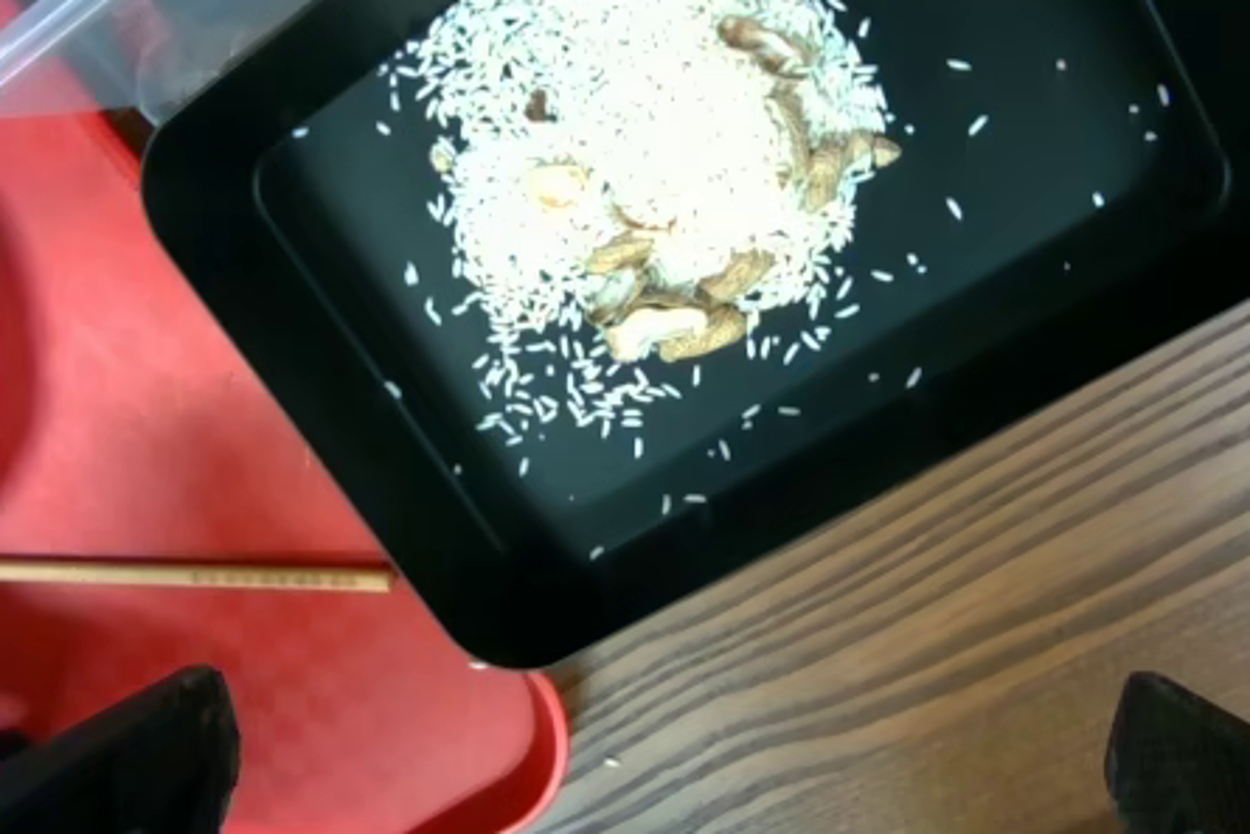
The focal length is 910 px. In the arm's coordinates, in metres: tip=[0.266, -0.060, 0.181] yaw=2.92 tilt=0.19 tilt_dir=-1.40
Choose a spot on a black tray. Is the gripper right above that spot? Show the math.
Black tray: at (1068, 282)
Spot straight below the gripper: (721, 343)
Gap right in the image: about 0.100 m
Gap up in the image: about 0.019 m
Image right, in the arm's axes = (cos(yaw), sin(yaw)) = (cos(2.92), sin(2.92)) = (-0.976, 0.220)
Image up, in the arm's axes = (-sin(yaw), cos(yaw)) = (-0.220, -0.976)
Move = gap right * image right + gap up * image up = 0.100 * (-0.976, 0.220) + 0.019 * (-0.220, -0.976) = (-0.102, 0.003) m
New position = tip + move = (0.266, -0.060) + (-0.102, 0.003) = (0.164, -0.057) m
Length of the move = sqrt((-0.102)^2 + 0.003^2) = 0.102 m
Lined up (within 0.02 m)? 0.102 >= 0.02, so no
